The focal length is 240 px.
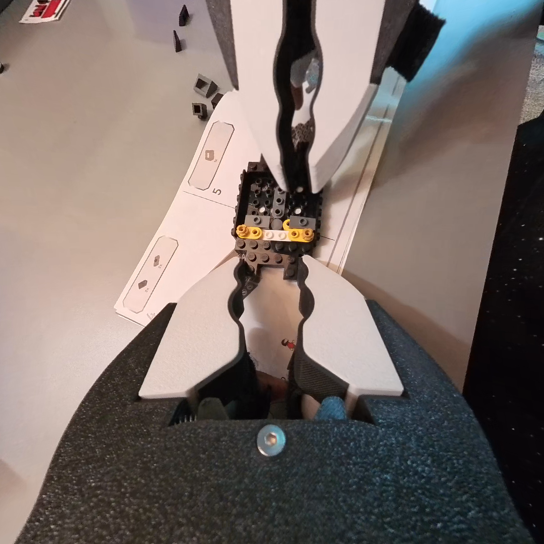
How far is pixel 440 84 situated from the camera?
175 millimetres

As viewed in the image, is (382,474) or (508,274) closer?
(382,474)

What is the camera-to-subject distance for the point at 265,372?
134 mm

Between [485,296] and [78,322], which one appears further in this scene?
[78,322]

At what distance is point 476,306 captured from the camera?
129mm

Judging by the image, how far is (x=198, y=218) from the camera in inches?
6.68

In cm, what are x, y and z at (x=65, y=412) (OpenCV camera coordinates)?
(-12.5, 8.5, 14.1)

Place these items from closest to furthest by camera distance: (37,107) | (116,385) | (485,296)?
(116,385) < (485,296) < (37,107)

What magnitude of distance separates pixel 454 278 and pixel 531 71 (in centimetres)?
148.8

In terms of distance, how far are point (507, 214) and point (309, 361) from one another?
162mm

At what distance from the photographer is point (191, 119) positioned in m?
0.198

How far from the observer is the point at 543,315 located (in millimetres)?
121

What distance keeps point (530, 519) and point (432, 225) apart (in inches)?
5.64

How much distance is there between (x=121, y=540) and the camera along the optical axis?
37 millimetres

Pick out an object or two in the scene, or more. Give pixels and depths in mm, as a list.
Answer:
- open instruction booklet [185,237]: 167 mm
- black lego model [275,225]: 153 mm
- grey table [66,161]: 203 mm

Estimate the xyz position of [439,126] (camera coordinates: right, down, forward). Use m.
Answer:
(0.115, -0.100, 0.165)

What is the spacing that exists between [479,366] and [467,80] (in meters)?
0.196

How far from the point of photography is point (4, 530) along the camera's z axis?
4.95 inches
